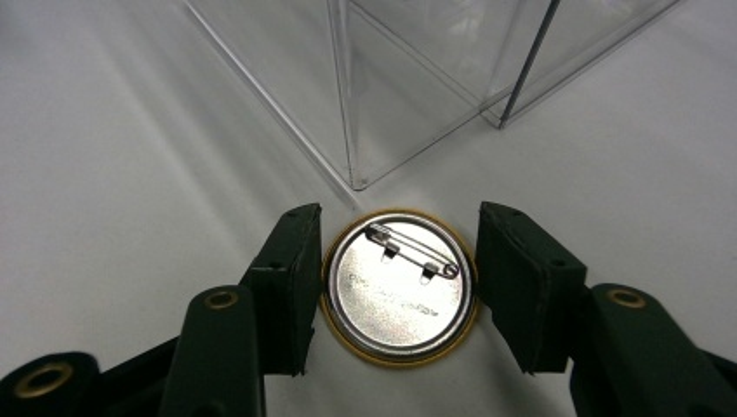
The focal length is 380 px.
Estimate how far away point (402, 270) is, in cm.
9.3
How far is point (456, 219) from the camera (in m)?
0.12
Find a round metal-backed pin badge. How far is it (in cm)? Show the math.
Position in the image: (397, 266)
Opposite edges: (398, 211), (398, 365)
Apparent span = 365 - 211 = 154 px
Actual span ≈ 3.8 cm
Depth = focal length * actual span / apparent span = 380 * 3.8 / 154 = 9.4 cm
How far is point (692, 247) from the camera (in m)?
0.11
